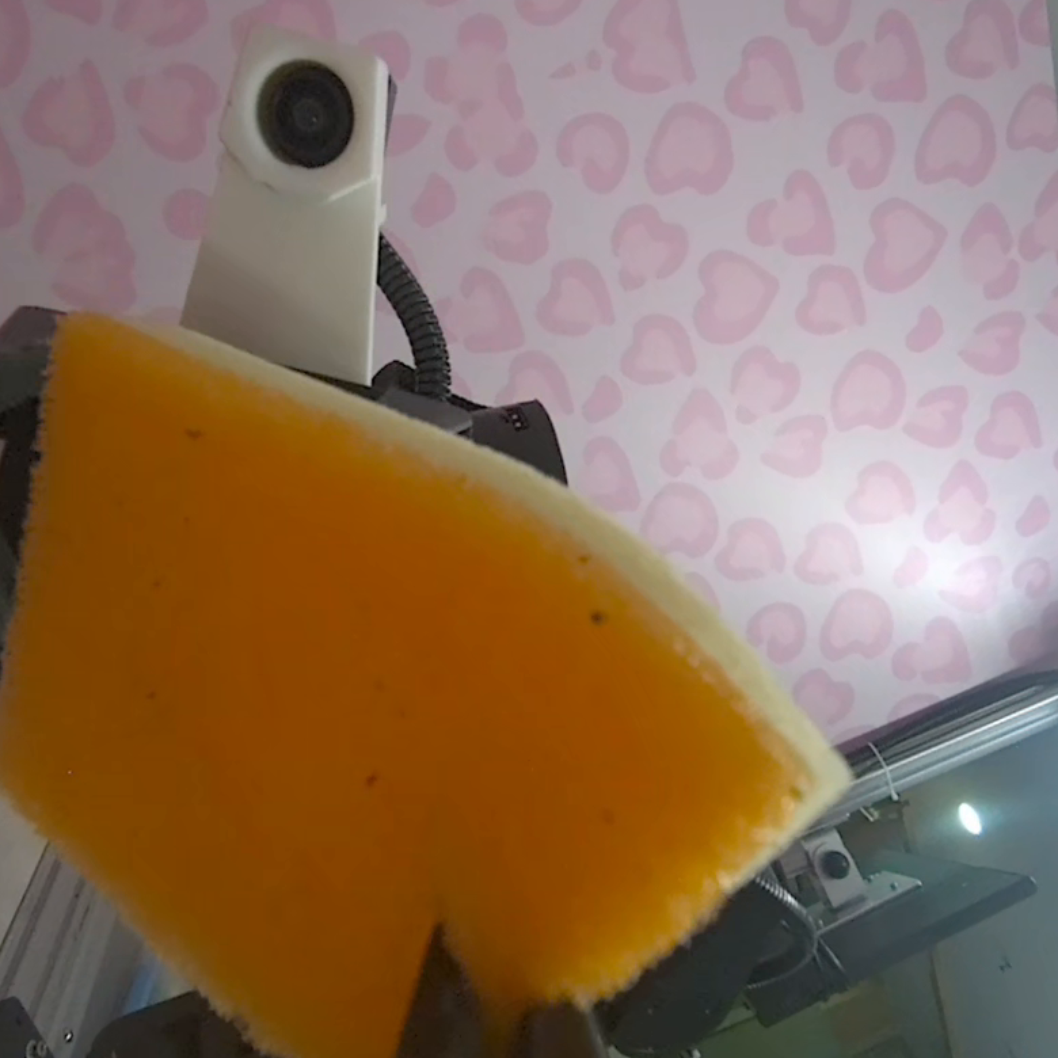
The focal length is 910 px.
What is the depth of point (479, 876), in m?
0.085
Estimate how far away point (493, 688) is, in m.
0.087
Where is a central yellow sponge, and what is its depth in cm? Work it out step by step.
Pixel: (375, 703)
Edges: (46, 392), (631, 977)
Span in the image = √((631 − 46)² + (977 − 392)²) = 827 px
True span ≈ 9.1 cm
Depth = focal length × true span ÷ span in the image = 910 × 9.1 ÷ 827 = 10.0 cm
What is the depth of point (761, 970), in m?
0.399
